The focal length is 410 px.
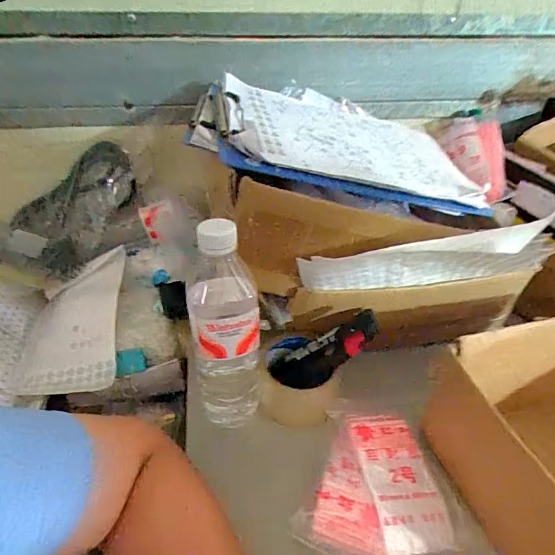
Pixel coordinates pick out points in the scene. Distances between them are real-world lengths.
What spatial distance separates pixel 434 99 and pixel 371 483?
0.553m

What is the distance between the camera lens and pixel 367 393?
430mm

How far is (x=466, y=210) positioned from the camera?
449 mm

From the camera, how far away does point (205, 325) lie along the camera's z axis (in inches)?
13.82

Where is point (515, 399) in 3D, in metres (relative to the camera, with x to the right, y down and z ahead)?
(0.262, 0.134, 0.457)

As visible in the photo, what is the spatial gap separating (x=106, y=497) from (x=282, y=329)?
0.762 feet

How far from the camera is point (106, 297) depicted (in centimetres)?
55.8

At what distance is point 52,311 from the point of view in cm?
55.7

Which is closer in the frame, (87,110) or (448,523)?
(448,523)

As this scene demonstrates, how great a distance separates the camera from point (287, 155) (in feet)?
1.324

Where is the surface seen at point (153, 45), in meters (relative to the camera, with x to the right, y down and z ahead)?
(-0.187, -0.350, 0.610)

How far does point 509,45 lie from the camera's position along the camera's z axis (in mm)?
596

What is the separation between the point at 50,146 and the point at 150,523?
0.532 m

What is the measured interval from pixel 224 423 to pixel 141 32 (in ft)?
1.725

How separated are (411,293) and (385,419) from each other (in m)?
0.136

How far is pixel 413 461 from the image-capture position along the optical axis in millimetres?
386

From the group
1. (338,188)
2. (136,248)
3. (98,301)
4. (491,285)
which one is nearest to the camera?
(338,188)

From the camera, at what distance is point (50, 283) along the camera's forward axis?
574 millimetres

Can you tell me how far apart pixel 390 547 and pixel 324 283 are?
23.2cm

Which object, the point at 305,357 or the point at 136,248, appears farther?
the point at 136,248

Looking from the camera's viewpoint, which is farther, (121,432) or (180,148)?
(180,148)

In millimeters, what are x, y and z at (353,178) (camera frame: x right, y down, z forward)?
(76, -100, 411)

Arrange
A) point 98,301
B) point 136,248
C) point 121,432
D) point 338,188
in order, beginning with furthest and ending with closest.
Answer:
point 136,248 > point 98,301 > point 338,188 > point 121,432
